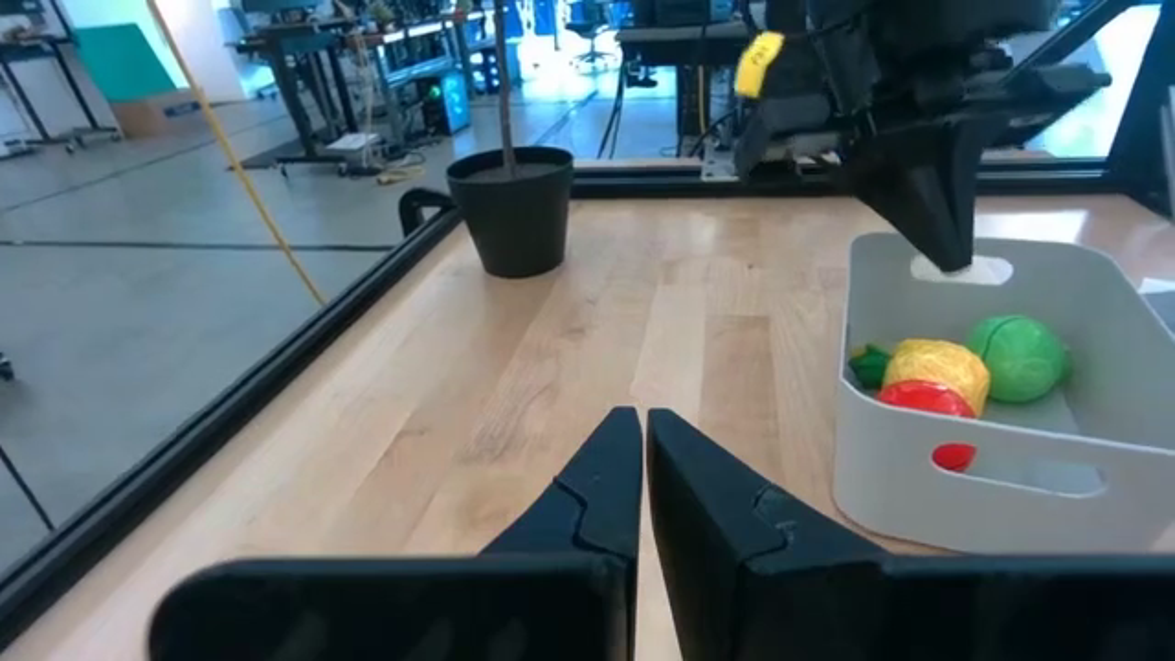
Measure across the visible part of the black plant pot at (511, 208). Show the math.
True size ≈ 9.6 cm
Opposite edges: (461, 212), (568, 212)
Size in the image = 568 - 461 = 107 px
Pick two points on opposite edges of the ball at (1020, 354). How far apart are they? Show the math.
True size ≈ 5.1 cm
Opposite edges: (1003, 315), (1040, 398)
Size in the image = sqrt((1040 - 1003)^2 + (398 - 315)^2) = 91 px
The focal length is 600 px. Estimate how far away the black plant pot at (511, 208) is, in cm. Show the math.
Depth = focal length * true size / size in the image = 600 * 9.6 / 107 = 53.8 cm
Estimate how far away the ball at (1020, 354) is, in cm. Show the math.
Depth = focal length * true size / size in the image = 600 * 5.1 / 91 = 33.6 cm
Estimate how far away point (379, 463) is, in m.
0.358
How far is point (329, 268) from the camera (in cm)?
284.3
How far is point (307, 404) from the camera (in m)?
0.415
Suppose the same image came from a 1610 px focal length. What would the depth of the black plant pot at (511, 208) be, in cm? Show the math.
Depth = focal length * true size / size in the image = 1610 * 9.6 / 107 = 144.4 cm
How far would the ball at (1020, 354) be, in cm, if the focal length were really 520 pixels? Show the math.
Depth = focal length * true size / size in the image = 520 * 5.1 / 91 = 29.1 cm
